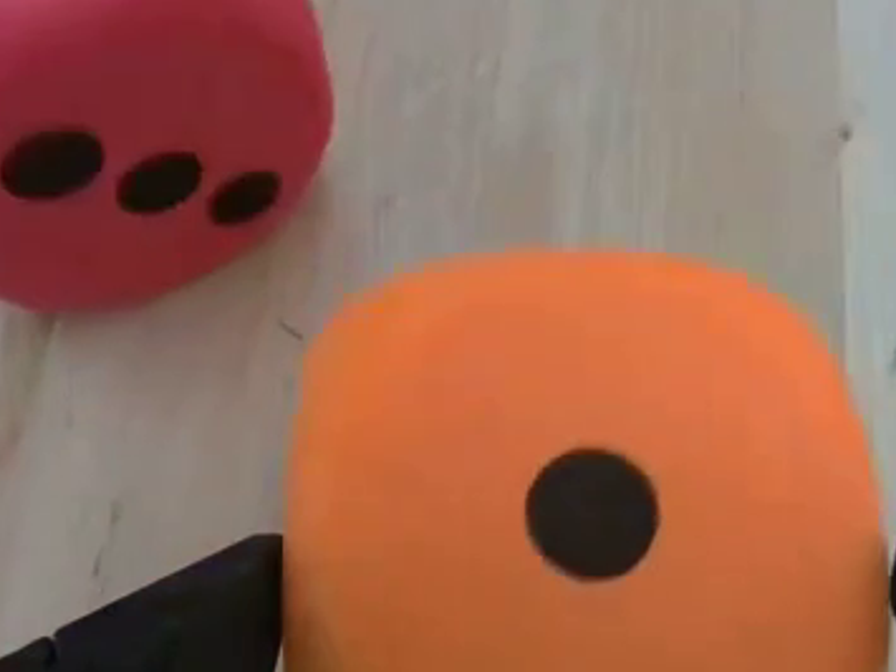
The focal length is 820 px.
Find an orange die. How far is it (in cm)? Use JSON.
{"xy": [579, 552], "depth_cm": 9.9}
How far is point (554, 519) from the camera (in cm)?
10.0
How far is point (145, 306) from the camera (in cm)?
18.8
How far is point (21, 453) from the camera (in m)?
0.176
